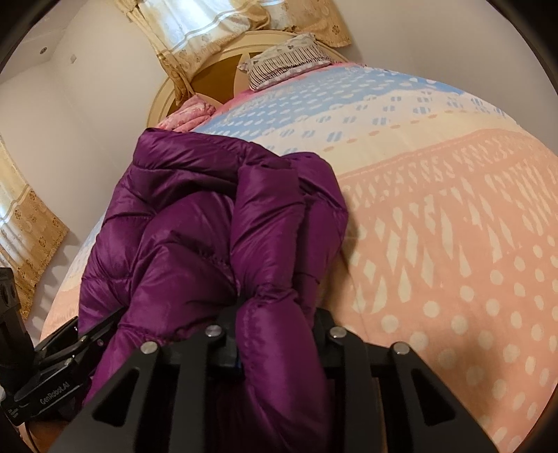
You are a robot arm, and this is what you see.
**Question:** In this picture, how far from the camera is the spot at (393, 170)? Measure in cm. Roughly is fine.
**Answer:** Approx. 17 centimetres

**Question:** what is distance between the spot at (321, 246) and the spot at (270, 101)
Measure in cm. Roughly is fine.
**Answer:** Approx. 70 centimetres

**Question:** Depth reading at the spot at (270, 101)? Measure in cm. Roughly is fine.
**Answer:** Approx. 63 centimetres

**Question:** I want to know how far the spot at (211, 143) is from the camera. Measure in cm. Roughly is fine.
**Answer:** Approx. 15 centimetres

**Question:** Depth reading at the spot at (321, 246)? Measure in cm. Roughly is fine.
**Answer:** Approx. 12 centimetres

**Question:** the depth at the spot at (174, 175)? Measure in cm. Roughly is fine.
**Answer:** Approx. 14 centimetres

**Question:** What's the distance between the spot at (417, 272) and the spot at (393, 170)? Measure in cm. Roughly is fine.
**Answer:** Approx. 11 centimetres

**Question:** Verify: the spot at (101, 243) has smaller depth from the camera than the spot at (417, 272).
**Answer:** Nope

